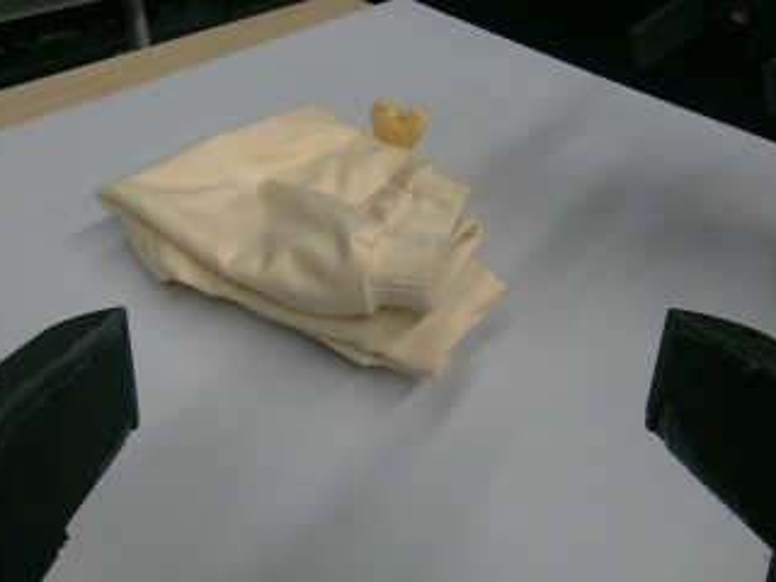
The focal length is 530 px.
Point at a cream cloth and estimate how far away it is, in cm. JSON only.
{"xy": [297, 217], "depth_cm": 26.2}
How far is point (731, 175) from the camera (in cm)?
43.1
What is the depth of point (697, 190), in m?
0.412
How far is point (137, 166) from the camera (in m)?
0.365
